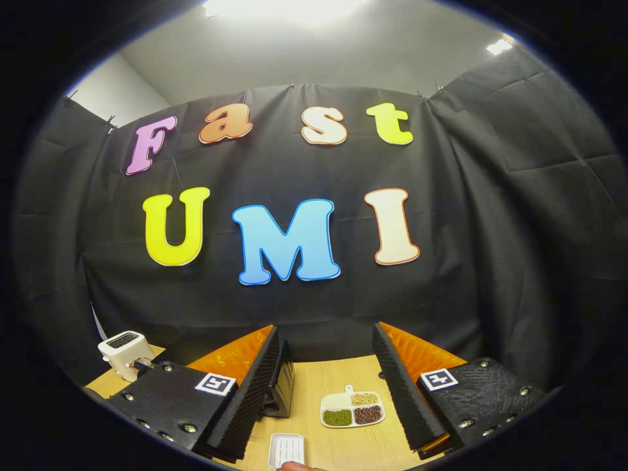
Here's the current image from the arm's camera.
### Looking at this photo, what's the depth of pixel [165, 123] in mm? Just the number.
630

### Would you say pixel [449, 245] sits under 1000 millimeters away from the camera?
yes

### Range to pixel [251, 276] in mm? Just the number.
661

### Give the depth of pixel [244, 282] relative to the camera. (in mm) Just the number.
657

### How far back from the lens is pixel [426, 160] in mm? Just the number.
741

